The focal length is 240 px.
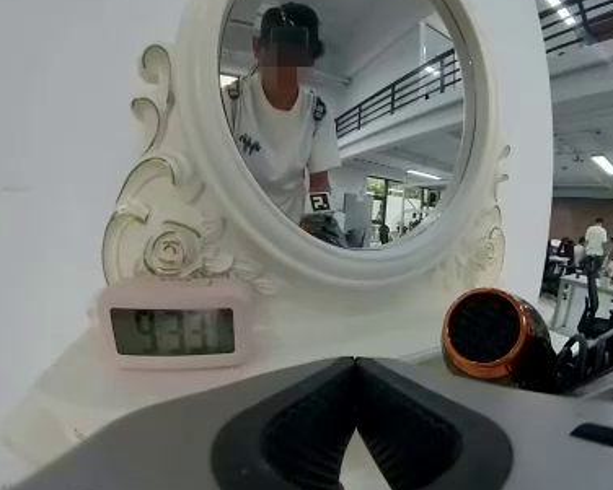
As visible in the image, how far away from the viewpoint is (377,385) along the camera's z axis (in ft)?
0.27

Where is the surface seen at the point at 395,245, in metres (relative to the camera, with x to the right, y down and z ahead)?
(0.137, 0.000, 0.363)

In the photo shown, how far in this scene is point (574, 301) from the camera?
253.0 cm

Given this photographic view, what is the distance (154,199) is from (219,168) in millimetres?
80

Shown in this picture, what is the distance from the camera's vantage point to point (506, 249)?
42.5 centimetres

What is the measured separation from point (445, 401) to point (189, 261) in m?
0.26

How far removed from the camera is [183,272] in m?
0.26

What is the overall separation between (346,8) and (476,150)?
357 millimetres

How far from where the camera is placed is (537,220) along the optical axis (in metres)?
0.48

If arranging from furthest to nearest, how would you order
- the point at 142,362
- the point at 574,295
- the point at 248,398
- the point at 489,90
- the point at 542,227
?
the point at 574,295, the point at 542,227, the point at 489,90, the point at 142,362, the point at 248,398

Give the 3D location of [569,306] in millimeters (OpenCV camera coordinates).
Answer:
(4296, 1118, 2599)

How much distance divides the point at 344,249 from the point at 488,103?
40.2 centimetres

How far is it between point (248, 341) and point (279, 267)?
102 millimetres

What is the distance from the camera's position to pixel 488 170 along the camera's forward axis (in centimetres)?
36.2

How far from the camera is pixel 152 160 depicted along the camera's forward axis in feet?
0.81

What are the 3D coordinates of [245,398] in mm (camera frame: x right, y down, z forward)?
(-20, 47, 71)

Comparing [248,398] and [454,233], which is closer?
[248,398]

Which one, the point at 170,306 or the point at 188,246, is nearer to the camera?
the point at 170,306

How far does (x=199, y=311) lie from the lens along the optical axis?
8.23 inches

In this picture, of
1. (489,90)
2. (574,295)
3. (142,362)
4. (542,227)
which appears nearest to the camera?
(142,362)

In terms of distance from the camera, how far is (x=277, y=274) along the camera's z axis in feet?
1.01

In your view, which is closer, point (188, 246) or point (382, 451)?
point (382, 451)

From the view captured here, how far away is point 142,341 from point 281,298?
0.16 metres
